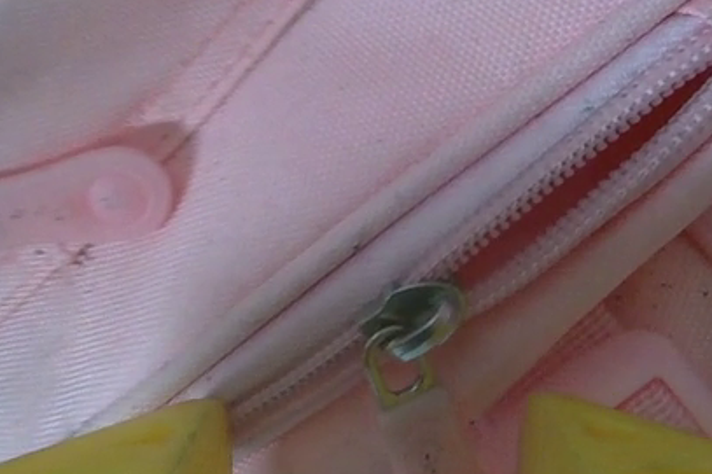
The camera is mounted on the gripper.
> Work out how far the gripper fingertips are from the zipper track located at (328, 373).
1.0 cm from the fingertips.
